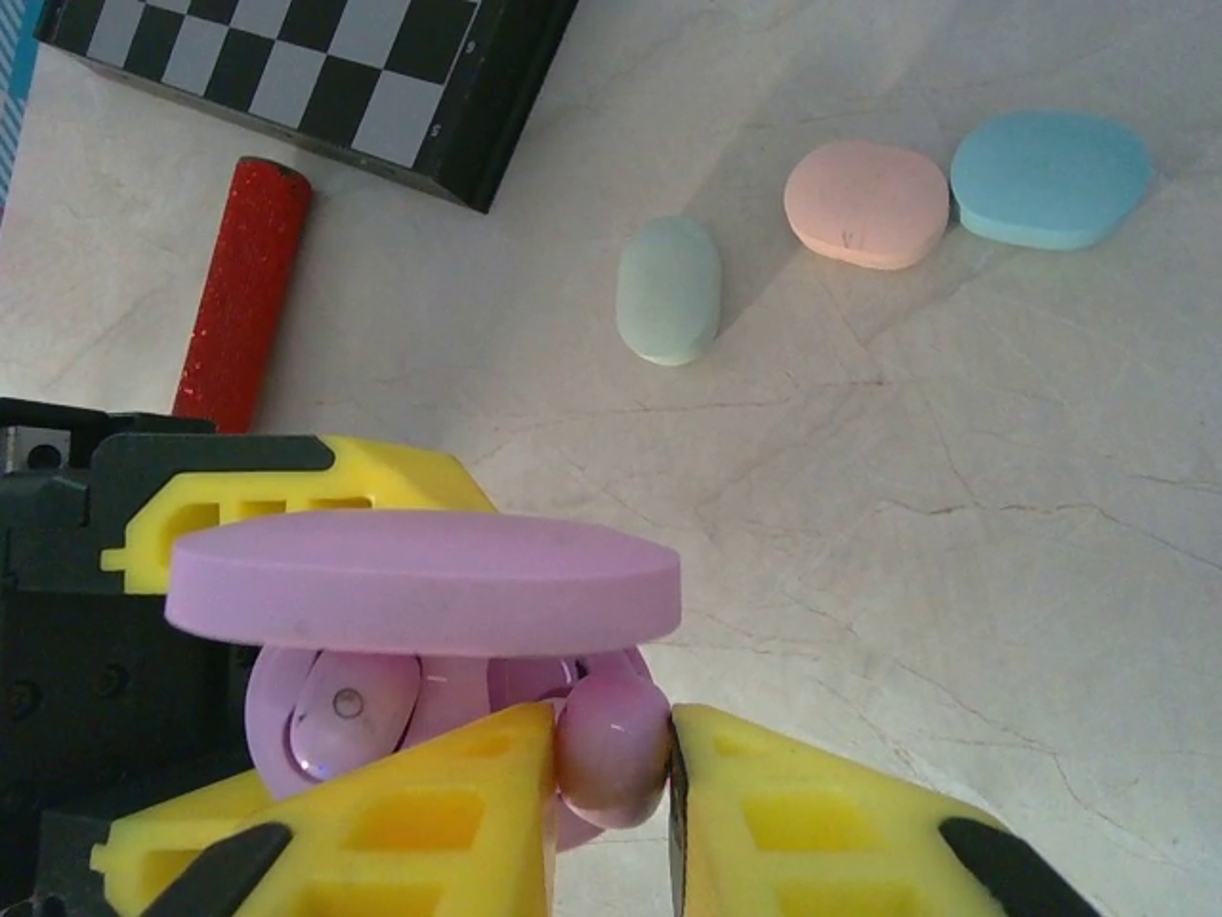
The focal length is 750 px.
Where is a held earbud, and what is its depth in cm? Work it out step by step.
Pixel: (611, 736)
Endpoints: (609, 668), (618, 828)
Apparent span = √((618 - 609)² + (828 - 668)²) = 160 px
Physical span ≈ 1.9 cm
Depth = focal length × physical span / apparent span = 750 × 1.9 / 160 = 8.9 cm
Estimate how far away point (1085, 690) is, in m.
0.25
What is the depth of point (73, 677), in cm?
12.8
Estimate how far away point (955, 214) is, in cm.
28.3
